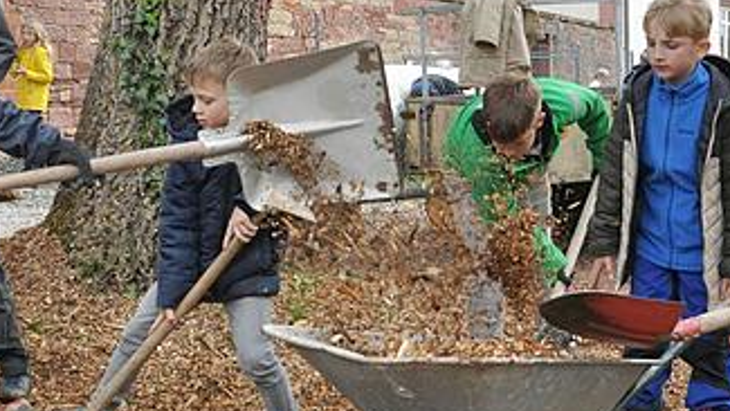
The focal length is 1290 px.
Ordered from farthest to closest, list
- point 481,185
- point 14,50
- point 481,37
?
point 481,37 > point 14,50 > point 481,185

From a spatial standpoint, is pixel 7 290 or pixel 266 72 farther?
pixel 7 290

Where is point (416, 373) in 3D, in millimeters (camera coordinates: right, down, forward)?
(117, 386, 2956)

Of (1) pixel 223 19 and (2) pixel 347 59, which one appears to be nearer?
(2) pixel 347 59

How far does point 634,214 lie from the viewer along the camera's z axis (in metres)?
4.08

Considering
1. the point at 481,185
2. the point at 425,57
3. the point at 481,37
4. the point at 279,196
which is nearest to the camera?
the point at 279,196

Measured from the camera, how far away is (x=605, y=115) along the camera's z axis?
15.9 feet

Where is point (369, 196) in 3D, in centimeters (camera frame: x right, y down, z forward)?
(1, -3, 387)

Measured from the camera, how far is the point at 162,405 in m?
4.70

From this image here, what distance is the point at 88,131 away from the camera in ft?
21.2

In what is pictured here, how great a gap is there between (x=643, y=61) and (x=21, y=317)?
3.13m

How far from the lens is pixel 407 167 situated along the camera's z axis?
28.0 ft

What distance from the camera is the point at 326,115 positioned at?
3.90m

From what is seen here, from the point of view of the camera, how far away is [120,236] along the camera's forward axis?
6.11 m

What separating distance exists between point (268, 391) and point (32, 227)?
379 centimetres

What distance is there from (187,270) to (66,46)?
743cm

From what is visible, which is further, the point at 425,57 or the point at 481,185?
the point at 425,57

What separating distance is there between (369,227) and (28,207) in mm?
5289

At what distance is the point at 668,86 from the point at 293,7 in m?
9.52

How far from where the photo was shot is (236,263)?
12.9ft

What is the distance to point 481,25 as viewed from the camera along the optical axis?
9867 mm

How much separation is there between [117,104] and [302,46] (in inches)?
291

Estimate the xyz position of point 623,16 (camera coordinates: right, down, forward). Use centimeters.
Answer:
(273, -200, 1382)
